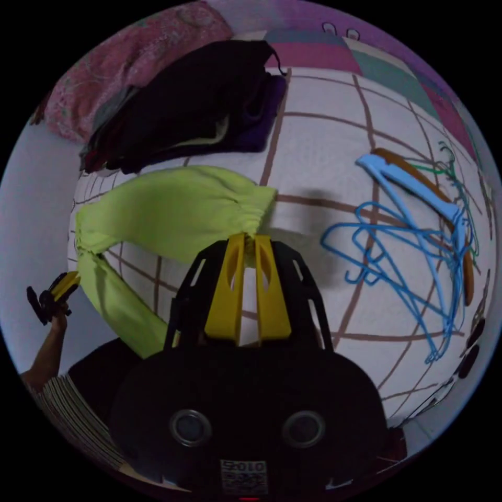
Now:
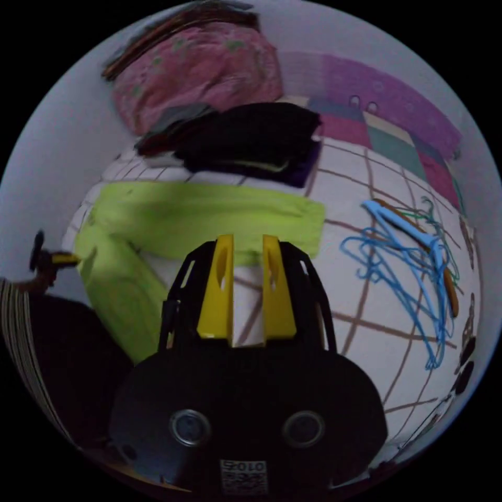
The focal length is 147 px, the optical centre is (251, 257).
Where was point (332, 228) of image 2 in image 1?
[310, 211]
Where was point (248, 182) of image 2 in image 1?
[192, 162]
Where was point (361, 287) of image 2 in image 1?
[350, 294]
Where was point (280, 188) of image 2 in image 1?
[232, 160]
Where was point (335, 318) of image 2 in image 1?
hidden
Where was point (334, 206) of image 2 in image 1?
[313, 173]
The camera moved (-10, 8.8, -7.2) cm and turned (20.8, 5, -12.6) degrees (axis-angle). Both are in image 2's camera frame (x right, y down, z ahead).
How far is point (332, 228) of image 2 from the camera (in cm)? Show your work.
Match in image 1: (310, 211)
Lens distortion: too large to triangulate
Depth ≈ 28.2 cm
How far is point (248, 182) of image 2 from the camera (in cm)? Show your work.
Match in image 1: (192, 162)
Lens distortion: too large to triangulate
Depth ≈ 37.1 cm
